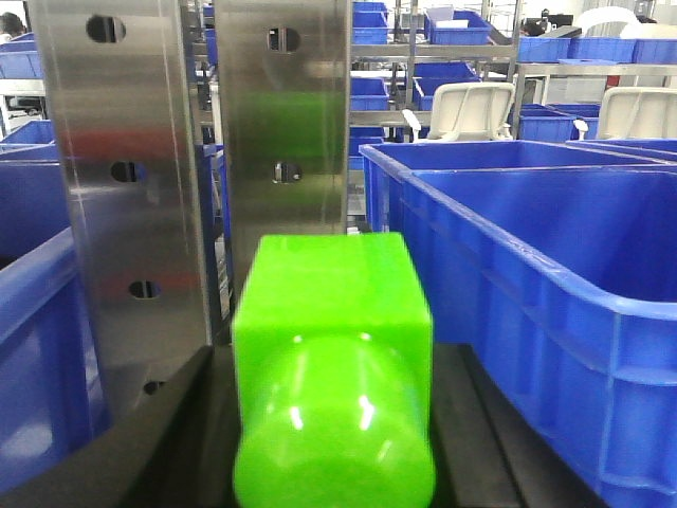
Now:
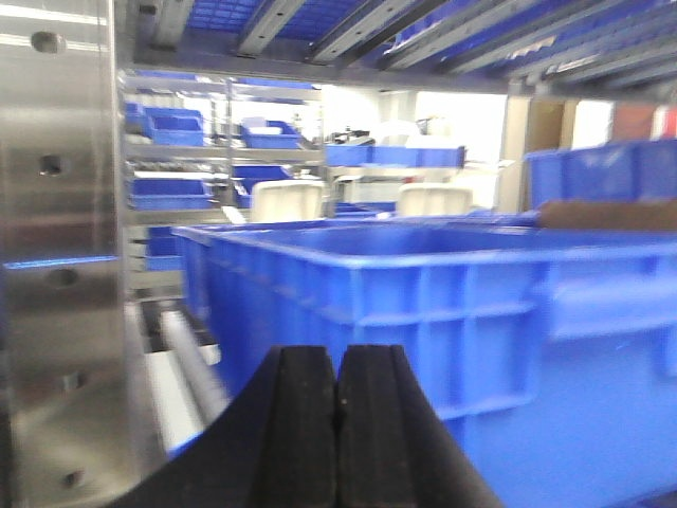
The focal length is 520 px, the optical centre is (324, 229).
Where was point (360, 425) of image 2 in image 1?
on the gripper
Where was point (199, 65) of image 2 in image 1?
out of view
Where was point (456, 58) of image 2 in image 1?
out of view
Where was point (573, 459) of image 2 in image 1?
out of view
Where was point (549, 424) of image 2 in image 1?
out of view
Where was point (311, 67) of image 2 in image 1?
out of view
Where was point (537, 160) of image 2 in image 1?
out of view
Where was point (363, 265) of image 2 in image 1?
[631, 311]
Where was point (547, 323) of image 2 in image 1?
out of view
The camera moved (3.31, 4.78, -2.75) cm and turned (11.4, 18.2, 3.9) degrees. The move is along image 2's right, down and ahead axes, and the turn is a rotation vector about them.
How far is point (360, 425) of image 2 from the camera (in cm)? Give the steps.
In image 1: it moves with the camera, so can't triangulate
Depth by eye ≈ 8.0 cm
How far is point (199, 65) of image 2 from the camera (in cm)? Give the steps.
In image 1: out of view, so can't triangulate
Depth by eye ≈ 91.4 cm
